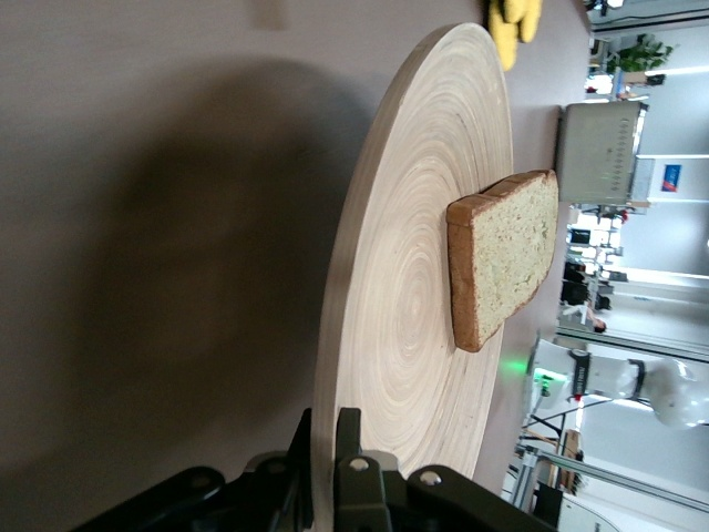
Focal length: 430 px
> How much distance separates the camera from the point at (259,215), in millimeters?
approx. 212 millimeters
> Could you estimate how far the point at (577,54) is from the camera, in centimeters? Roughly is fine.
approx. 127 centimeters
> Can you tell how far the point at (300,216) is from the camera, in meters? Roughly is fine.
approx. 0.24 meters
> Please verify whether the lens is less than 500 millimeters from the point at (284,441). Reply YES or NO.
YES
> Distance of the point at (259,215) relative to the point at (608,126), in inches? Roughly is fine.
approx. 42 inches
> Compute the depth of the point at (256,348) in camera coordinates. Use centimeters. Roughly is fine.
approx. 22 centimeters
